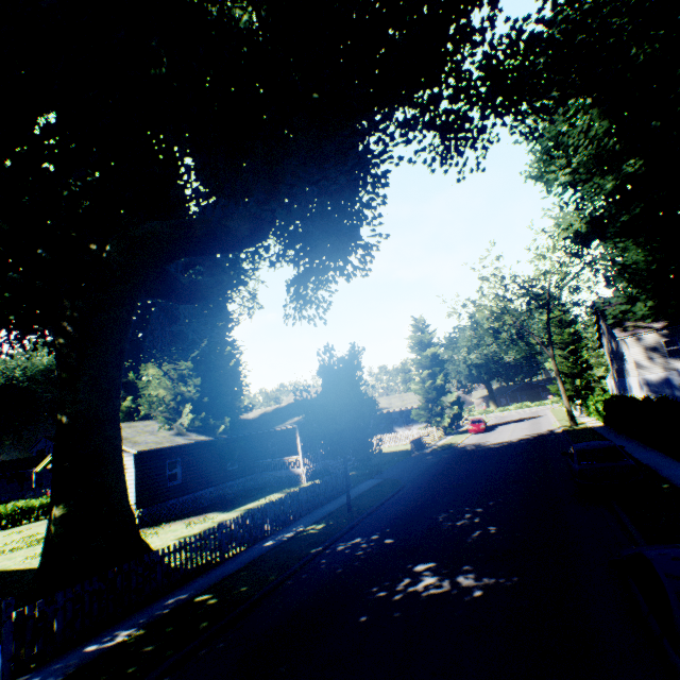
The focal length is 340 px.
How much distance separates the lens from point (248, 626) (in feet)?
25.6

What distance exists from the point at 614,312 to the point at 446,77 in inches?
934

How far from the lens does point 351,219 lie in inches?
754

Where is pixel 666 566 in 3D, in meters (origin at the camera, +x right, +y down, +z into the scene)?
(4.27, 2.97, 4.45)

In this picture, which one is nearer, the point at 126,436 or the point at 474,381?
the point at 126,436

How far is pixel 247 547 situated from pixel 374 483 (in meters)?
9.65

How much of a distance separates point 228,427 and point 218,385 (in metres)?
4.68

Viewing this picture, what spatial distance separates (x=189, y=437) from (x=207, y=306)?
30.4 feet

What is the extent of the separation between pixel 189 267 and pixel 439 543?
60.6 ft

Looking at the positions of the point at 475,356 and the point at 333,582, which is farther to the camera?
the point at 475,356

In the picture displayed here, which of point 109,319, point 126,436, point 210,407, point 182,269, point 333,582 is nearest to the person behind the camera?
point 333,582

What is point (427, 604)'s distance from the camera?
741cm

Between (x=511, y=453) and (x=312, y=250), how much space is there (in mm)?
19375

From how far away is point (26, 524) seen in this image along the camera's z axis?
30.4 metres

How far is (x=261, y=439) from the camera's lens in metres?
30.3

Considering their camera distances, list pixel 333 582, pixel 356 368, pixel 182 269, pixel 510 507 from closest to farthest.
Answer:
pixel 333 582
pixel 510 507
pixel 356 368
pixel 182 269

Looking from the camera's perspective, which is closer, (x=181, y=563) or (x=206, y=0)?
(x=181, y=563)

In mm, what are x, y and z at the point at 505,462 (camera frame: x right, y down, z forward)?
(10076, 7484, 20734)

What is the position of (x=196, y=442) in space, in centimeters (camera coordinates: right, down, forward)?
(-981, 699, 2317)

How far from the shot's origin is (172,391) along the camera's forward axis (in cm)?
2625

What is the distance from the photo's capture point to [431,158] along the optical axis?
586 inches

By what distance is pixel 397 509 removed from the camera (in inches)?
588

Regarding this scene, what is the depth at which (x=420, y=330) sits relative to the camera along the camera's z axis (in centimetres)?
4603
